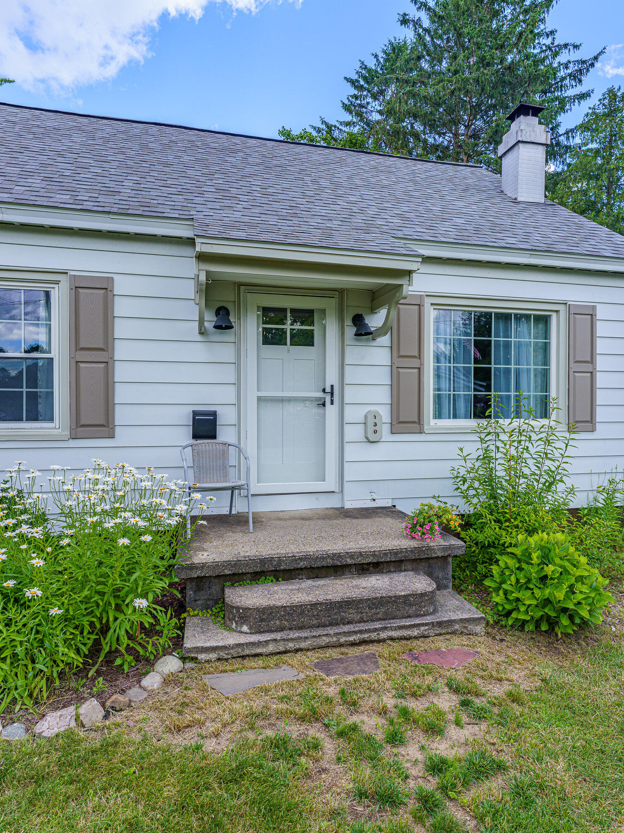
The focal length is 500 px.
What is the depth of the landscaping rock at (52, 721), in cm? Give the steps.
Edges: (33, 731), (75, 714)
Actual span ≈ 20.2 cm
Apparent span = √((75 - 33)² + (731 - 714)²) = 45 px
Depth = focal length × actual span / apparent span = 500 × 20.2 / 45 = 224.4 cm
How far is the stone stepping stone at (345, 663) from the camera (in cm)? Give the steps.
Edges: (315, 669), (377, 657)
Actual span ≈ 34.6 cm
Apparent span = √((377 - 315)² + (669 - 657)²) = 63 px
Depth = focal length × actual span / apparent span = 500 × 34.6 / 63 = 274.6 cm
